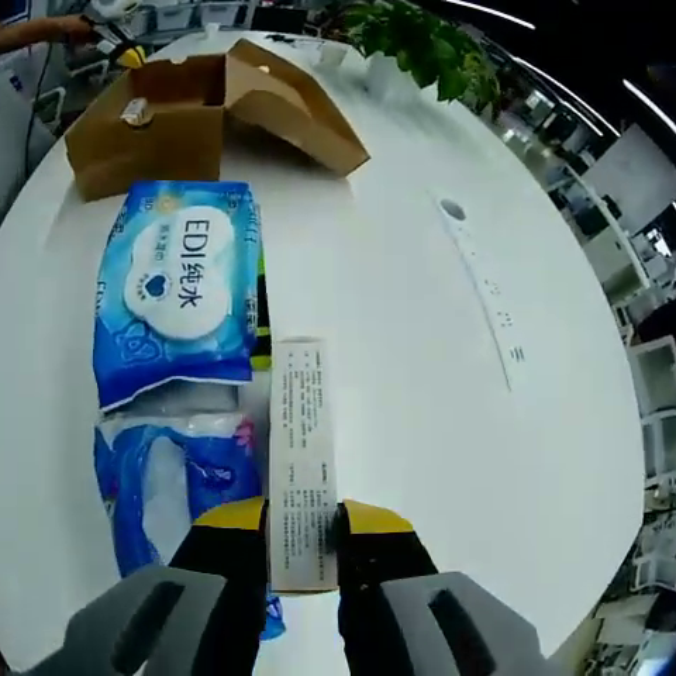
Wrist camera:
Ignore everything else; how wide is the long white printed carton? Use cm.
2.7 centimetres
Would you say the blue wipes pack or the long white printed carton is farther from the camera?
the blue wipes pack
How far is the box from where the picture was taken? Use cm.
18.0 centimetres
